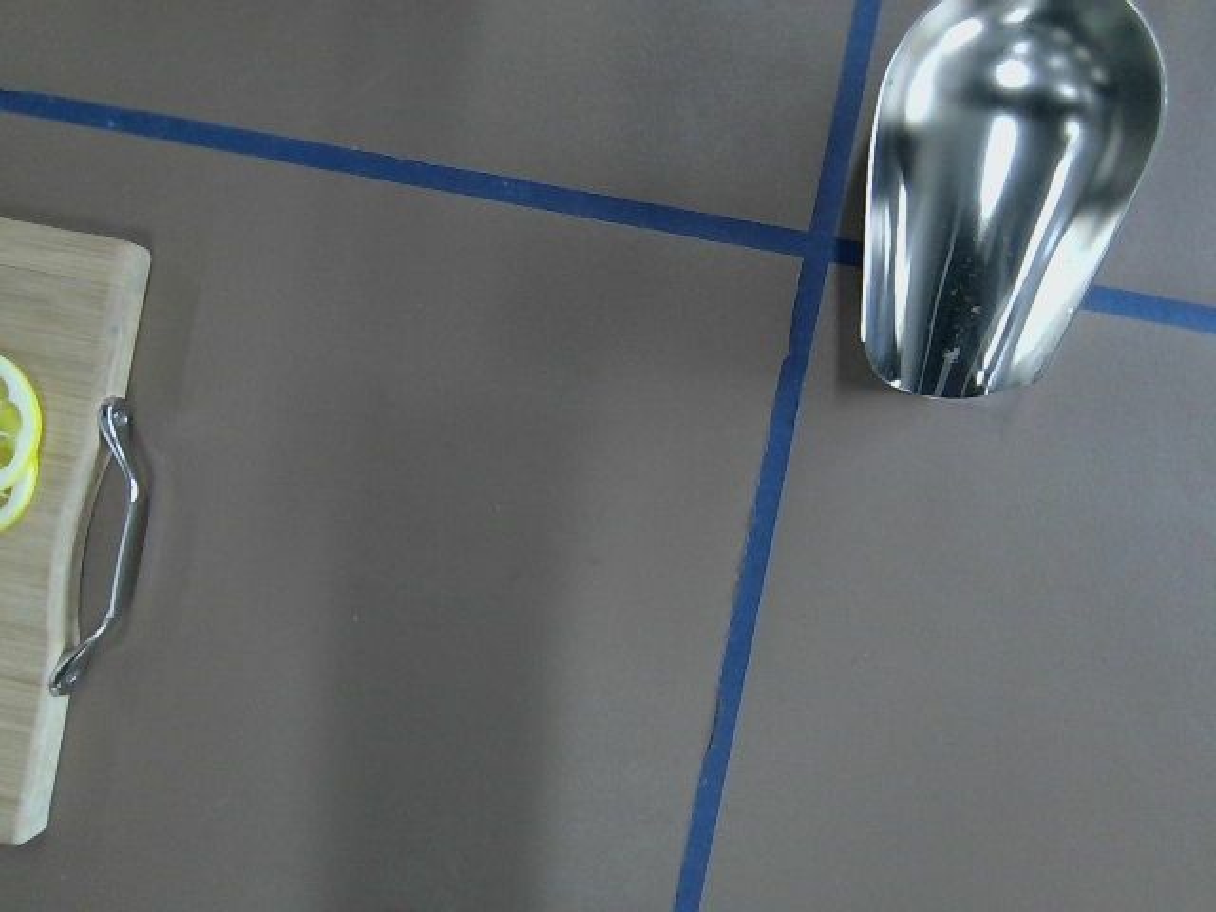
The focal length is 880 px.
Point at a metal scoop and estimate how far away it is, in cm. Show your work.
Location: (1019, 105)
Endpoints: (870, 189), (1128, 204)
Size in the image = √((1128 − 870)² + (204 − 189)²) = 258 px
Physical size ≈ 9.0 cm
Depth = focal length × physical size ÷ size in the image = 880 × 9.0 ÷ 258 = 30.7 cm
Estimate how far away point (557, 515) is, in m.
0.352
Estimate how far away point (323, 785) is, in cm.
35.6
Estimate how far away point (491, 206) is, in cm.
35.1
